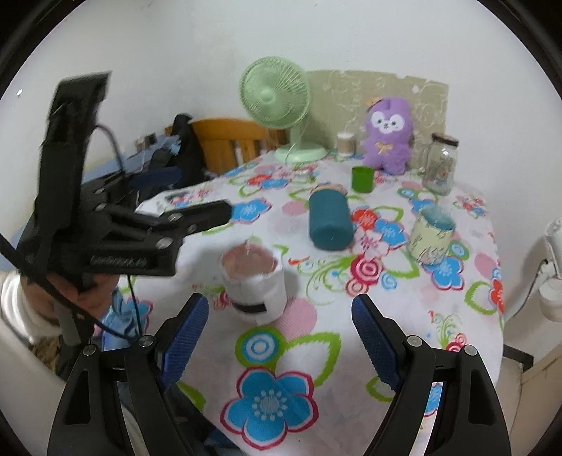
i need the depth for the purple plush toy seen at (389, 124)
A. 293 millimetres
B. 458 millimetres
B

What distance is the small green cup seen at (361, 174) from the camera at?
A. 191 millimetres
B. 2017 millimetres
C. 919 millimetres
D. 418 millimetres
D

The teal cylindrical container seen at (330, 227): how wide?
A. 128 millimetres
B. 28 millimetres
C. 60 millimetres
C

Depth estimate for the teal cylindrical container seen at (330, 227), please.
A. 78 millimetres
B. 288 millimetres
C. 186 millimetres
D. 120 millimetres
B

